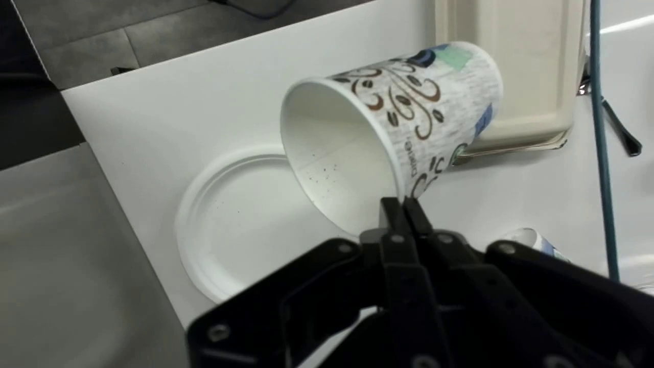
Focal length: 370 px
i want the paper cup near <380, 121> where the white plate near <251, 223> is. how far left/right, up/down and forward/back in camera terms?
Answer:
Left 12 cm, down 7 cm and forward 30 cm
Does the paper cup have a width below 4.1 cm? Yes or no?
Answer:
No
